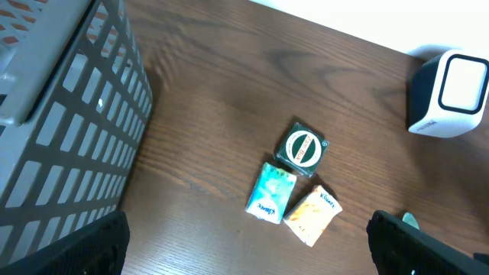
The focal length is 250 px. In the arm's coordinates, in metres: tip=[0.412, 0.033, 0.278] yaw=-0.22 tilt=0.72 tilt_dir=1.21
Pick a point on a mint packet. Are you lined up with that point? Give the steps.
Mint packet: at (276, 182)
Where the gripper would land if it went straight down: (221, 208)
Offset right in the picture ≈ 0.075 m
Offset up in the picture ≈ 0.038 m
Picture right, in the arm's axes = (cos(yaw), sin(yaw)) = (cos(-0.22), sin(-0.22)) = (0.976, -0.218)
Picture up, in the arm's axes = (-sin(yaw), cos(yaw)) = (0.218, 0.976)
Move = offset right · picture right + offset up · picture up = 0.075 · (0.976, -0.218) + 0.038 · (0.218, 0.976) = (0.081, 0.021) m
Target = tip + move = (0.412, 0.033) + (0.081, 0.021) = (0.493, 0.054) m
Distance to move = √(0.081² + 0.021²) = 0.084 m
Lined up (within 0.02 m)? 0.084 ≥ 0.02, so no
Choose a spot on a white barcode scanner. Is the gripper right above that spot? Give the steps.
White barcode scanner: at (448, 84)
Where the gripper would land if it went straight down: (221, 208)
Offset right in the picture ≈ 0.333 m
Offset up in the picture ≈ 0.185 m
Picture right, in the arm's axes = (cos(yaw), sin(yaw)) = (cos(-0.22), sin(-0.22)) = (0.976, -0.218)
Picture up, in the arm's axes = (-sin(yaw), cos(yaw)) = (0.218, 0.976)
Move = offset right · picture right + offset up · picture up = 0.333 · (0.976, -0.218) + 0.185 · (0.218, 0.976) = (0.365, 0.108) m
Target = tip + move = (0.412, 0.033) + (0.365, 0.108) = (0.777, 0.141) m
Distance to move = √(0.365² + 0.108²) = 0.381 m
Lined up (within 0.02 m)? 0.381 ≥ 0.02, so no
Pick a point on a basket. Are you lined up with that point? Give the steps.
Basket: at (77, 95)
Where the gripper would land if it went straight down: (221, 208)
Offset right in the picture ≈ -0.106 m
Offset up in the picture ≈ 0.077 m
Picture right, in the arm's axes = (cos(yaw), sin(yaw)) = (cos(-0.22), sin(-0.22)) = (0.976, -0.218)
Picture up, in the arm's axes = (-sin(yaw), cos(yaw)) = (0.218, 0.976)
Move = offset right · picture right + offset up · picture up = -0.106 · (0.976, -0.218) + 0.077 · (0.218, 0.976) = (-0.087, 0.098) m
Target = tip + move = (0.412, 0.033) + (-0.087, 0.098) = (0.325, 0.131) m
Distance to move = √((-0.087)² + 0.098²) = 0.131 m
Lined up (within 0.02 m)? 0.131 ≥ 0.02, so no
